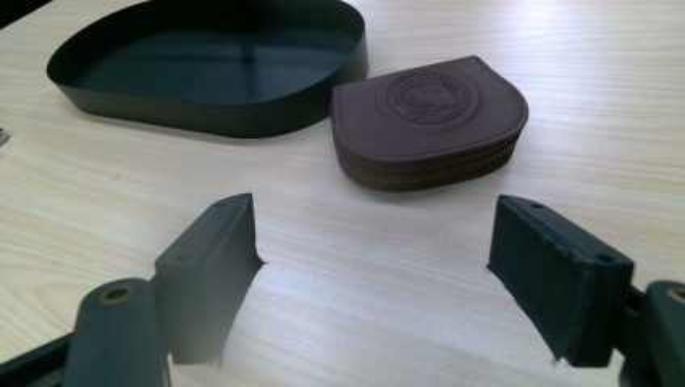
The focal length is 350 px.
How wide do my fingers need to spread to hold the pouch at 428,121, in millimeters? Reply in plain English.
The real width of the pouch at 428,121 is roughly 108 mm.

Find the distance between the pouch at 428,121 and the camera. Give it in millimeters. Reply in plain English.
The pouch at 428,121 is at a depth of 191 mm.

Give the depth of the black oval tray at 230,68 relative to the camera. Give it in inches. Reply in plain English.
The distance between the lens and the black oval tray at 230,68 is 12.1 in.

